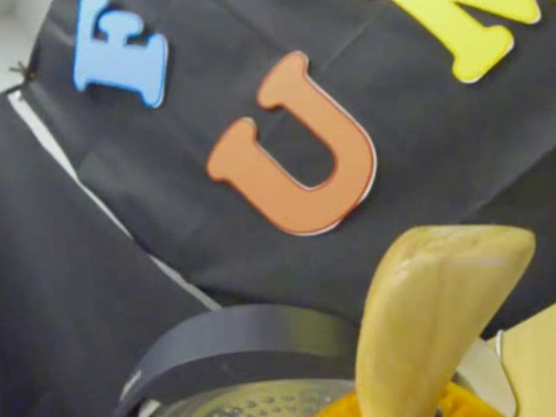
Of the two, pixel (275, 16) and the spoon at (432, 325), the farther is pixel (275, 16).
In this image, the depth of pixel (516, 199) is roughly 59 cm.
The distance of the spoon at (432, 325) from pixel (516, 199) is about 61 cm.
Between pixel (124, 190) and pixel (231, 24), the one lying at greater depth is pixel (124, 190).
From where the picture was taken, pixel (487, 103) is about 56 cm away.
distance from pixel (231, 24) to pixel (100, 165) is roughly 46 cm
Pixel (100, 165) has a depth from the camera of 92 cm.
